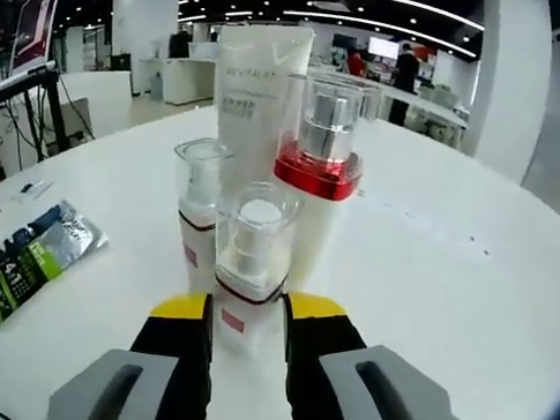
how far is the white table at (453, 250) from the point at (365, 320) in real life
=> Around 181 millimetres
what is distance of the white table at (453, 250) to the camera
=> Around 261 millimetres
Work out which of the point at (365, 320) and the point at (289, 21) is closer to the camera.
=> The point at (365, 320)
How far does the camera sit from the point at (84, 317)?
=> Around 132 millimetres
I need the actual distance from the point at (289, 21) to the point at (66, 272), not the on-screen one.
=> Around 6071 millimetres
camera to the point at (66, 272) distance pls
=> Around 155 millimetres
